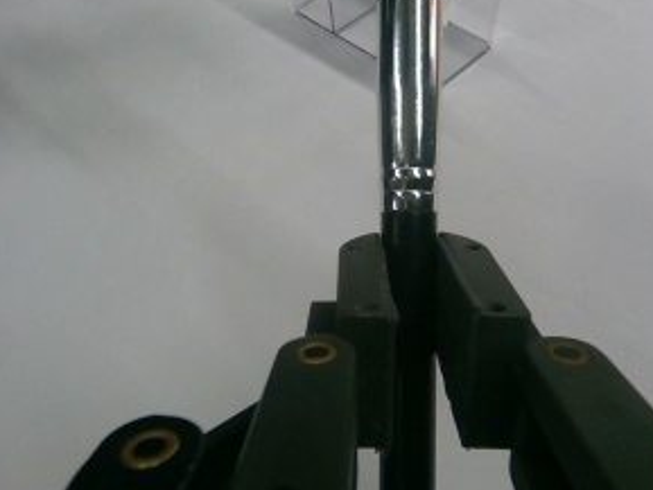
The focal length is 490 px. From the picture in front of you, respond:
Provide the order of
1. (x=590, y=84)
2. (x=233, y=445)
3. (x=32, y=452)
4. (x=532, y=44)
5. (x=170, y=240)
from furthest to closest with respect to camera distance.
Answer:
(x=532, y=44) → (x=590, y=84) → (x=170, y=240) → (x=32, y=452) → (x=233, y=445)

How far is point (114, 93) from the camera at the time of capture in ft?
1.039

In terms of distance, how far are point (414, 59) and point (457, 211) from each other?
0.153 m

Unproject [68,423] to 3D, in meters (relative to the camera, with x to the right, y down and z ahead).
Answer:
(-0.105, 0.074, 0.207)

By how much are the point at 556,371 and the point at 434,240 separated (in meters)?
0.038

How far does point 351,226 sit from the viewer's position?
9.50 inches

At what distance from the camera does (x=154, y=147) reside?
0.287 metres

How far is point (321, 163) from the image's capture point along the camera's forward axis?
0.869 ft

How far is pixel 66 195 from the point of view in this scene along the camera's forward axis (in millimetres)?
274

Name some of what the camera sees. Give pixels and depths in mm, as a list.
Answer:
- silver ferrule [410,100]: 95 mm

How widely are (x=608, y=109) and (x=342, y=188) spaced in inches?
6.10

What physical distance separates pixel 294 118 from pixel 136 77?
0.372 feet

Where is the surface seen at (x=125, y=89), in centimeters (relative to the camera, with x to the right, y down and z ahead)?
(-12.5, -9.7, 31.7)

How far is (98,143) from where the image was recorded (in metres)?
0.294

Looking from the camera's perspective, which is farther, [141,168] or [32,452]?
[141,168]

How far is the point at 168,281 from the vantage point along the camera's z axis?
0.237m

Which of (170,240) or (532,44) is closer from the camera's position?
(170,240)

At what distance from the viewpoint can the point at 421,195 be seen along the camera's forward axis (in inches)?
3.78
